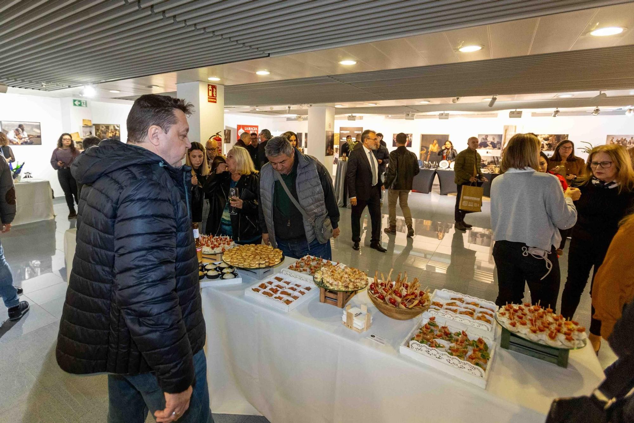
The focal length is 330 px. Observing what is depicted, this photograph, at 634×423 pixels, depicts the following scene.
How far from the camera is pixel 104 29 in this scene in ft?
10.9

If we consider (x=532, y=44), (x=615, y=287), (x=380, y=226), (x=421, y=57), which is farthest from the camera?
(x=380, y=226)

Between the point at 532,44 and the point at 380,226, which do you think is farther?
the point at 380,226

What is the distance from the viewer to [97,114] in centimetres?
1095

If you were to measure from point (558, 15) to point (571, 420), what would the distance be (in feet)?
9.70

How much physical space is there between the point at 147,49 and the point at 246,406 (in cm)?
403

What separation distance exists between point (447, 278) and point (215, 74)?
4.56 metres

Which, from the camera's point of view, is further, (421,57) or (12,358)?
(421,57)

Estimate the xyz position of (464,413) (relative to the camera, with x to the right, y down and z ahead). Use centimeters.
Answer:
(57, 78, 130)

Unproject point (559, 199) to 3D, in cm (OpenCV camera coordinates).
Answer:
(153, -8, 211)

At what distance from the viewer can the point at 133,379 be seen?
1.31 meters

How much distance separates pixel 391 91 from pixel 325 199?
520cm

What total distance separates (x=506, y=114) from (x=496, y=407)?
13560 mm

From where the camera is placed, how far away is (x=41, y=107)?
9766mm

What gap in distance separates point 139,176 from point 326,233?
6.39 feet

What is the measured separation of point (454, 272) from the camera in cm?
456

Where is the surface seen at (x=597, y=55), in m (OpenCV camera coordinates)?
(3.40, -1.89, 4.05)

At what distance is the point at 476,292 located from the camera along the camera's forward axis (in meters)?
3.98

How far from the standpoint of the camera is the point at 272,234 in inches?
116

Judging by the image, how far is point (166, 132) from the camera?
4.05 ft

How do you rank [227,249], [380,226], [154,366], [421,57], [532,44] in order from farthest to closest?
[380,226], [421,57], [532,44], [227,249], [154,366]

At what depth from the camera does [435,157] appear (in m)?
14.2
